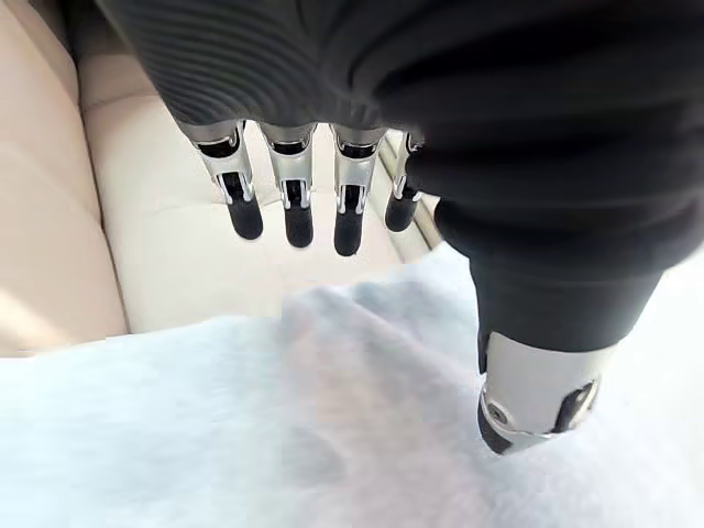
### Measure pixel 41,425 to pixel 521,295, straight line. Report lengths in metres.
0.21

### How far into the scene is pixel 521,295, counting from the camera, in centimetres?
6

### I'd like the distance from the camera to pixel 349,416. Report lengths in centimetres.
19

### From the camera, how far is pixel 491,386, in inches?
3

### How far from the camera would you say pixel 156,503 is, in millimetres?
156

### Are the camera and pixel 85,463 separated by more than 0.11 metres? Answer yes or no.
yes

